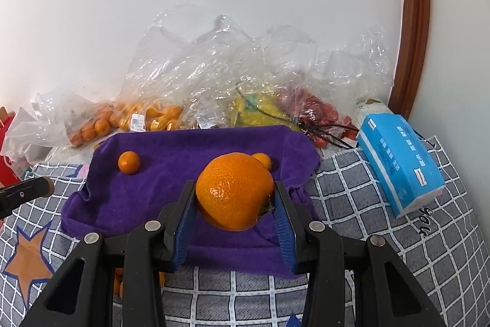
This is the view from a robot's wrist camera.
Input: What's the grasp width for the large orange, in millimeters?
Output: 39
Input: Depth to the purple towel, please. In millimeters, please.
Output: 295
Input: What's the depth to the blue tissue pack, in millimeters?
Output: 209
